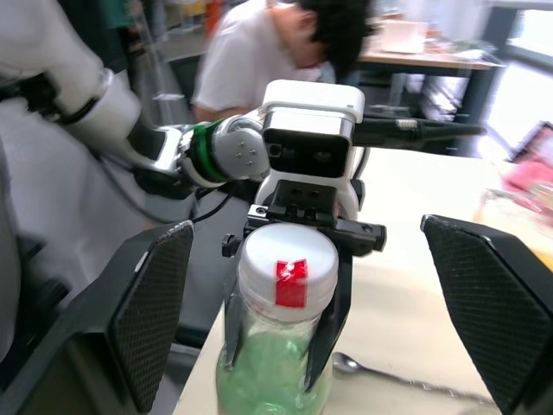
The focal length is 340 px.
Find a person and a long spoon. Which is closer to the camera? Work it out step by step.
Person: pixel (285, 52), depth ~ 91.6 cm
Long spoon: pixel (389, 377), depth ~ 28.6 cm
Compare the depths: 28.6 < 91.6
Answer: long spoon
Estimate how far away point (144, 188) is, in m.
0.362
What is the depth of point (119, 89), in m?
0.303
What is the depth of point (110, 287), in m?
0.063
